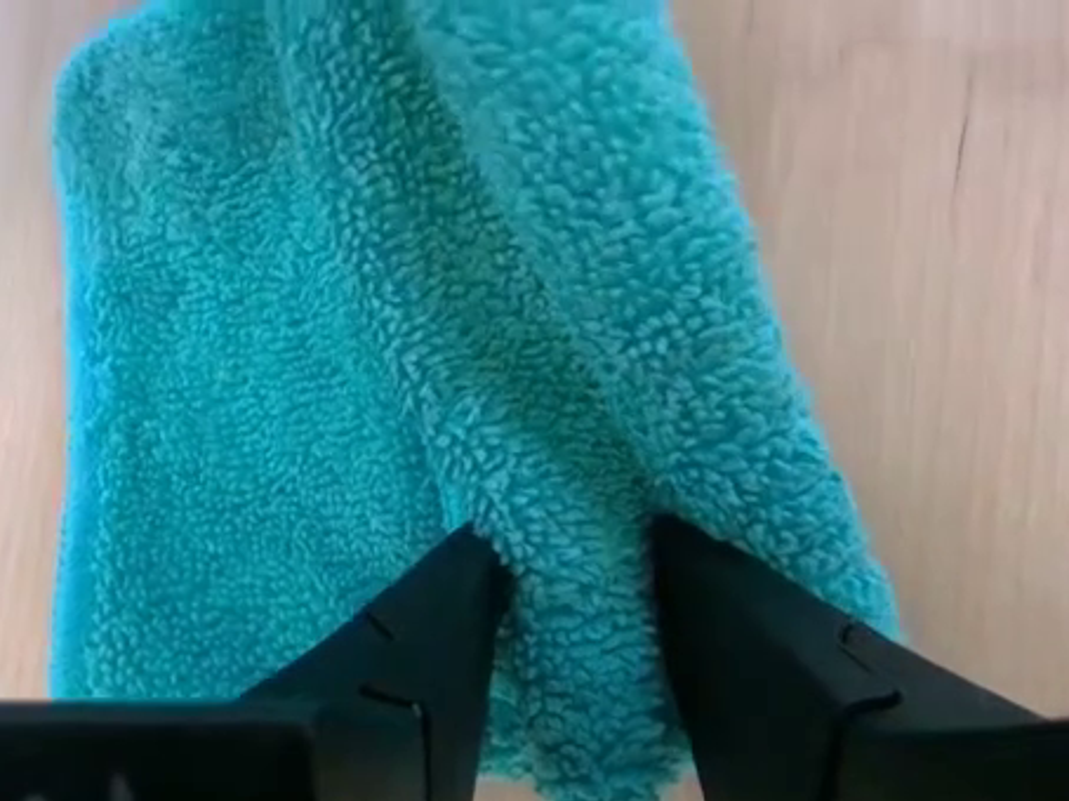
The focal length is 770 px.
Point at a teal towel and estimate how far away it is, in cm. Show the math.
Pixel: (422, 319)
Edges: (69, 407), (808, 407)
Size in pixels = 808 − 69 = 739 px
Physical size ≈ 10.7 cm
Distance from the camera = focal length × physical size ÷ size in pixels = 770 × 10.7 ÷ 739 = 11.1 cm
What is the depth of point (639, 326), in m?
0.09
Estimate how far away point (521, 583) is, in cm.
9.4
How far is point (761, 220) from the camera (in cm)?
9.9
